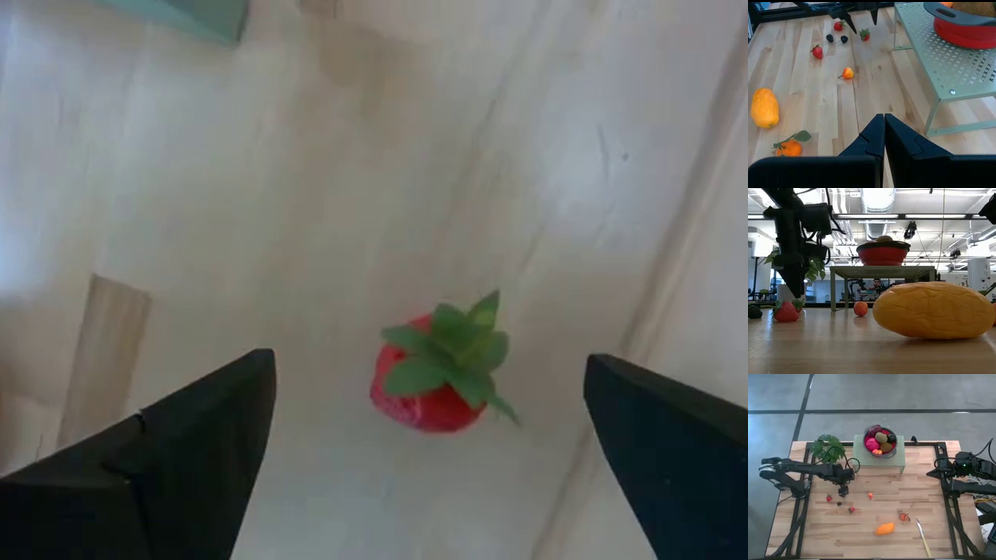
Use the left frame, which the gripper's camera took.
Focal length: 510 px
(1) Work out which of pixel (606, 484) and the strawberry near (438, 374) is closer to the camera.
Options: pixel (606, 484) | the strawberry near (438, 374)
Solution: the strawberry near (438, 374)
(2) What's the camera depth reading for pixel (263, 209)?
Options: 70 mm | 150 mm | 322 mm
Solution: 150 mm
(3) Is the camera more than 86 mm away from pixel (536, 434)?
Options: Yes | No
Solution: Yes
